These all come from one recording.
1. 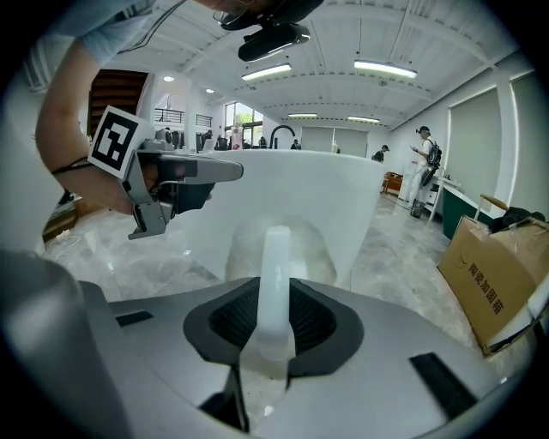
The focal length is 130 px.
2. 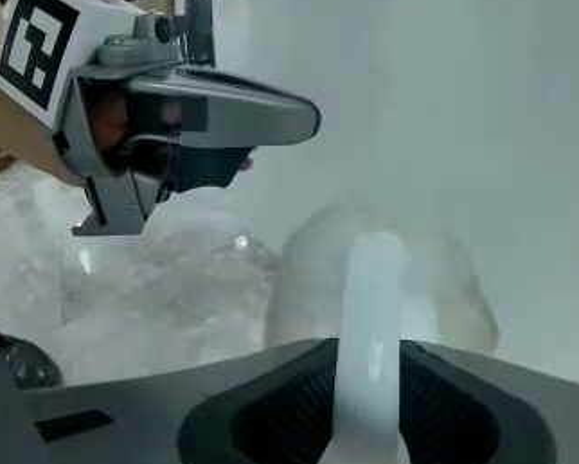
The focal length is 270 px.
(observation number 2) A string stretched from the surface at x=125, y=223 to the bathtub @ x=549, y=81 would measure 32.8 centimeters.
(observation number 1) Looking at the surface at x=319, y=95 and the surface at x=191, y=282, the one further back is the surface at x=319, y=95.
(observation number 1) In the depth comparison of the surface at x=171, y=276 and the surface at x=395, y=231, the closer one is the surface at x=171, y=276.
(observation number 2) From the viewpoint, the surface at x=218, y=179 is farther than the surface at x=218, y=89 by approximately 7.3 centimeters.
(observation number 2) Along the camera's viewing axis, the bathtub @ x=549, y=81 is 13.0 centimeters out.
